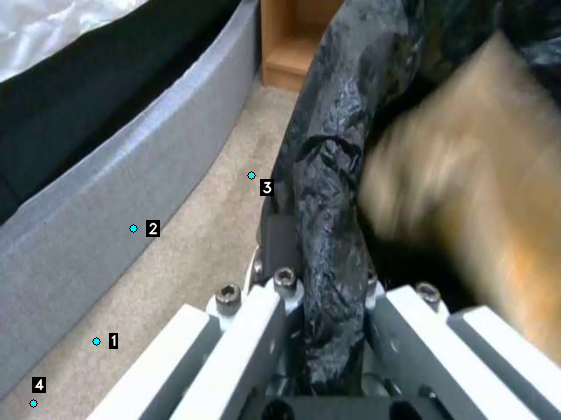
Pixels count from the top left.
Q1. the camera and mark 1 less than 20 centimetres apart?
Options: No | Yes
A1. No

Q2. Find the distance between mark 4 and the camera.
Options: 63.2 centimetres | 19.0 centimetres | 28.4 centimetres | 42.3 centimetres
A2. 42.3 centimetres

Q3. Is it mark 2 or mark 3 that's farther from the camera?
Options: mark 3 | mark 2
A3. mark 3

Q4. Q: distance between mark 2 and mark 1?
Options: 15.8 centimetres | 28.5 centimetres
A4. 15.8 centimetres

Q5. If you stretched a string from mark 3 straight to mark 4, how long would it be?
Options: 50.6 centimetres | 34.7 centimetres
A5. 50.6 centimetres

